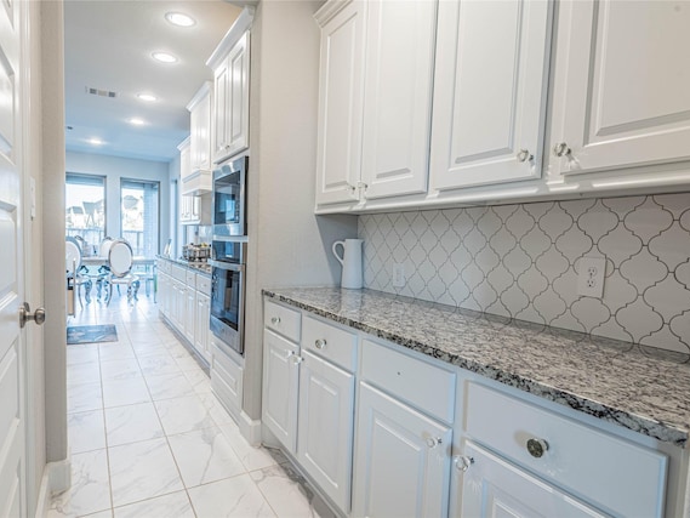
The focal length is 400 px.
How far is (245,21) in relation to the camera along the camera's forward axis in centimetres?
222

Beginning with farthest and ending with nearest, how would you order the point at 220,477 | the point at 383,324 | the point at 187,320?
the point at 187,320, the point at 220,477, the point at 383,324

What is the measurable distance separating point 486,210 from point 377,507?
3.86 feet

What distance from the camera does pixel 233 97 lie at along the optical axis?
8.26 ft

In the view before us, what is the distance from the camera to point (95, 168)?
7.32 meters

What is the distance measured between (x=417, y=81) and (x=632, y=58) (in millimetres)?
763

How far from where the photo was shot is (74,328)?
15.1 feet

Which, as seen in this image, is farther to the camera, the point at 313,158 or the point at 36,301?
the point at 313,158

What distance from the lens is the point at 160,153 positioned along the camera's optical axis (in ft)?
23.3

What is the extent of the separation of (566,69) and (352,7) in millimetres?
1229

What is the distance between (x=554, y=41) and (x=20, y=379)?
1781 millimetres

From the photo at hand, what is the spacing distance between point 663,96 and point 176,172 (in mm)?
7565

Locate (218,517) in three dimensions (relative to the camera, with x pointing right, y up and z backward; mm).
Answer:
(-523, -1073, -1651)

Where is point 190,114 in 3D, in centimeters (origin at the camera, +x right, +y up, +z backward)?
(-174, 163, -449)

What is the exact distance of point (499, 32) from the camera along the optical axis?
1249 mm

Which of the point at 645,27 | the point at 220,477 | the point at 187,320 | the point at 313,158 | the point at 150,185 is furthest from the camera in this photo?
the point at 150,185

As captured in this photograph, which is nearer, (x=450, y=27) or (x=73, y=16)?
(x=450, y=27)

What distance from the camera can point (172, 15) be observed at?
2627 mm

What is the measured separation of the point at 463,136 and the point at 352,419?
1.09 meters

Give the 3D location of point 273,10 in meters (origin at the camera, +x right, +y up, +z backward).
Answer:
(-0.38, 1.31, -2.10)

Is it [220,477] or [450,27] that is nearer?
[450,27]

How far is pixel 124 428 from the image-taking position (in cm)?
237

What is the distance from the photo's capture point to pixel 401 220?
208cm
